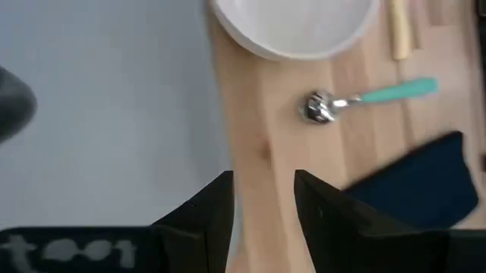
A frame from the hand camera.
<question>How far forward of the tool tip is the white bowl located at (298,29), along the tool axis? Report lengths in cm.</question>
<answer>About 19.9 centimeters.</answer>
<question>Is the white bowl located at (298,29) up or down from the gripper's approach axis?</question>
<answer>Up.</answer>
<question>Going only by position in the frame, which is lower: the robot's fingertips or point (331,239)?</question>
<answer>Point (331,239).</answer>
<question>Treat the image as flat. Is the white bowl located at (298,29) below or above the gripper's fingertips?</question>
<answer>Above.</answer>
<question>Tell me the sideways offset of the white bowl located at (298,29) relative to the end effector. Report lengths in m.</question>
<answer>Right 0.048 meters.</answer>
